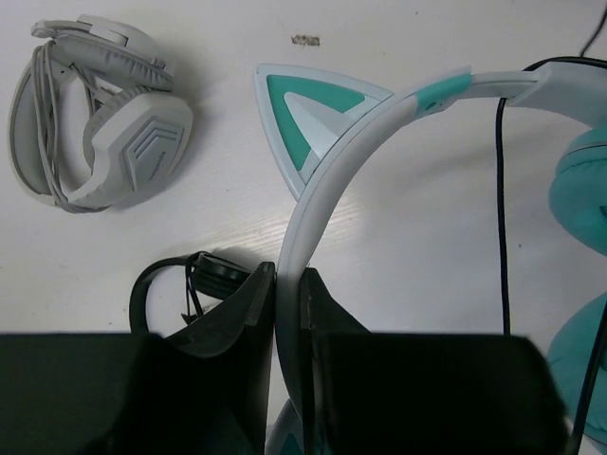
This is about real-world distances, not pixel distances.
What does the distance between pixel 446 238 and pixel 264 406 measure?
1.010 feet

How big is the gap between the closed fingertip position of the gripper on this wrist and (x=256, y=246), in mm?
263

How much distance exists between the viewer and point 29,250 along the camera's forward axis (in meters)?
0.462

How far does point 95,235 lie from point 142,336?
472mm

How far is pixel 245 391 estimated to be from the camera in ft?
0.241

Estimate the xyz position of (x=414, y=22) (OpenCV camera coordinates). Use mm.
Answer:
(112, -211, 373)

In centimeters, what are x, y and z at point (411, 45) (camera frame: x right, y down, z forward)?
(10.9, -18.7, 37.4)

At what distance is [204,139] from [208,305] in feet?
0.601

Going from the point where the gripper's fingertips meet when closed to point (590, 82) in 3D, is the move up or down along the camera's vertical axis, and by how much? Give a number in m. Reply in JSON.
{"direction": "up", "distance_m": 0.073}

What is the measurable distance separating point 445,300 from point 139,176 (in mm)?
331

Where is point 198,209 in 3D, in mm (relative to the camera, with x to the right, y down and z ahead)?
(-118, -24, 420)

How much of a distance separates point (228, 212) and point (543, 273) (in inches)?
12.85

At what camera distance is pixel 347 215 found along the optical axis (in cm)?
38.9

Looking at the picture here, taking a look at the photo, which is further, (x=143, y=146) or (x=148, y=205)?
(x=148, y=205)

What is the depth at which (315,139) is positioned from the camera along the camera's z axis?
13.8cm

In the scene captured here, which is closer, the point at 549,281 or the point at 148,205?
the point at 549,281

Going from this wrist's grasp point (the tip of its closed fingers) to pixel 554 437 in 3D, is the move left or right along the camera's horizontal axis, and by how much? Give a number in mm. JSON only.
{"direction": "right", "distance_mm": 26}

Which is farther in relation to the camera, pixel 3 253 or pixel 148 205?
pixel 3 253

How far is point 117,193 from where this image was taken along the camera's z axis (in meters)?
0.378

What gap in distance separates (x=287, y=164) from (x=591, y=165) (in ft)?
0.394

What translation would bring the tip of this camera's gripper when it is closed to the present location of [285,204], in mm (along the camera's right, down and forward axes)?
(-13, -45, 252)

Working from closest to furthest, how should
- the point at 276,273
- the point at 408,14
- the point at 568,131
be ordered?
the point at 276,273 → the point at 568,131 → the point at 408,14

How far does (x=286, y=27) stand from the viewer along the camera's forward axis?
39.7cm

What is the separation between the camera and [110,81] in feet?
1.302

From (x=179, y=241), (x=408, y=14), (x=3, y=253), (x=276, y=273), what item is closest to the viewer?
(x=276, y=273)

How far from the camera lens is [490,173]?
0.362 m

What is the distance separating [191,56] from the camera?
418mm
